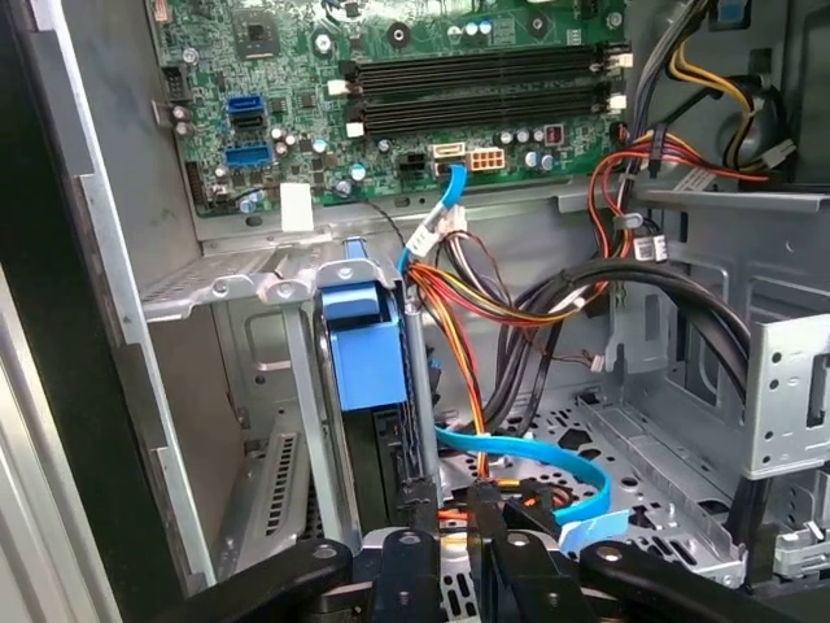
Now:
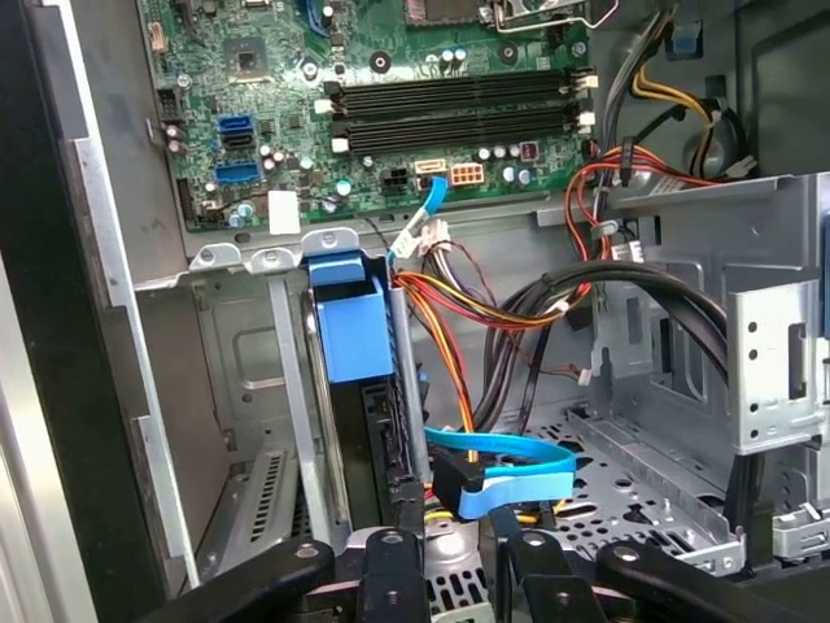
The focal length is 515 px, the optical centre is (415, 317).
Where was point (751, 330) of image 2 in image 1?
[775, 360]
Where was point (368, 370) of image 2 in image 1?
[381, 397]
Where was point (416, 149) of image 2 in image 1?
[435, 131]
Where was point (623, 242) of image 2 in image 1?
[646, 235]
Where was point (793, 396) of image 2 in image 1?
[810, 423]
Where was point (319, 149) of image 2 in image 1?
[333, 131]
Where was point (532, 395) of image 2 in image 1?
[543, 382]
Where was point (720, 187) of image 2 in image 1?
[756, 197]
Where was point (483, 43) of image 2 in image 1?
[510, 13]
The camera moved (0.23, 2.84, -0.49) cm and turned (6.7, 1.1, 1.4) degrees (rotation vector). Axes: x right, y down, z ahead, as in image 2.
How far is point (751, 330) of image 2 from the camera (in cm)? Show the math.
Same point in image 1: (775, 360)
Lens distortion: small
With the camera's turn undone = (775, 360) rotated by (-6.7, -1.1, -1.4) degrees = (768, 412)
Disparity in y = 412 - 330 = 82 px
Pixels from centre = 412 - 317 = 95 px
Depth = (focal length × move down - pixels from centre × move ahead) / disparity = (515 × 2.84 - 95 × (-0.49)) / 82 = (1462.6 - (-46.55)) / 82 = 1509.15 / 82 = 18.4 cm
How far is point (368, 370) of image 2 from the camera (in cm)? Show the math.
Same point in image 1: (381, 397)
Lens distortion: small
With the camera's turn undone = (381, 397) rotated by (-6.7, -1.1, -1.4) degrees = (373, 461)
Disparity in y = 461 - 370 = 91 px
Pixels from centre = 461 - 317 = 144 px
Depth = (focal length × move down - pixels from centre × move ahead) / disparity = (515 × 2.84 - 144 × (-0.49)) / 91 = (1462.6 - (-70.56)) / 91 = 1533.16 / 91 = 16.8 cm
